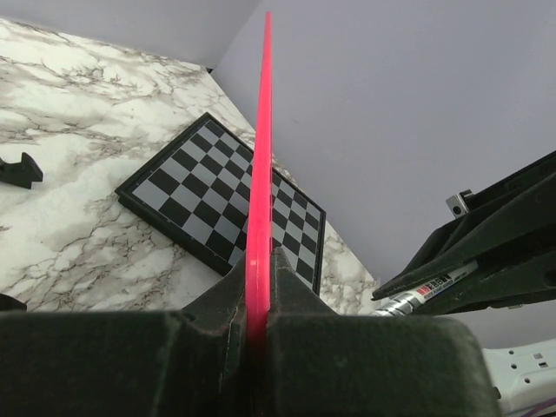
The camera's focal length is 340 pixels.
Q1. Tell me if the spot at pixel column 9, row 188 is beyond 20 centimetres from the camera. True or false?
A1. true

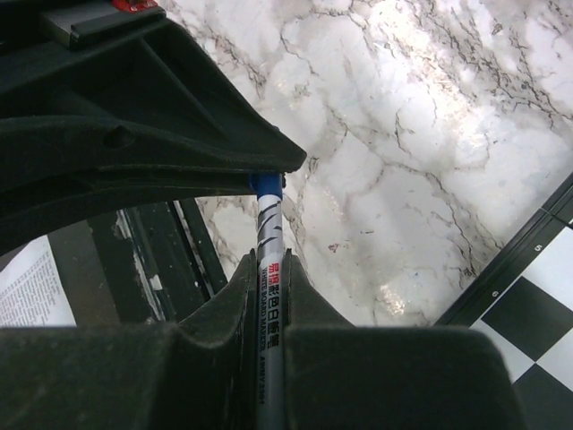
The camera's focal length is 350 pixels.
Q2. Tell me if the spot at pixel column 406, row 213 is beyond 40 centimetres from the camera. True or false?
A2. false

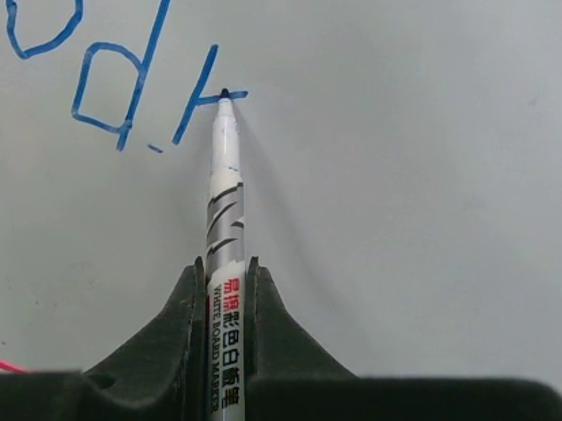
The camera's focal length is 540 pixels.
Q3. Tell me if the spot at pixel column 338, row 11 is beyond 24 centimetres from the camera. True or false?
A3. false

